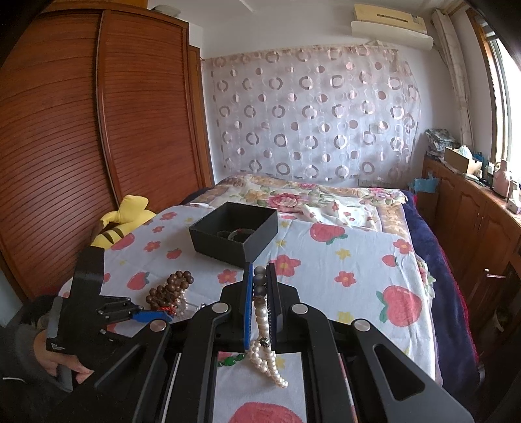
> Would you say the black box or the yellow plush toy is farther from the camera?
The yellow plush toy
> What does the black box measure across?
16.1 centimetres
> Could you figure out which of the flowered sheet at (351, 273) and the wooden wardrobe is farther away?
The wooden wardrobe
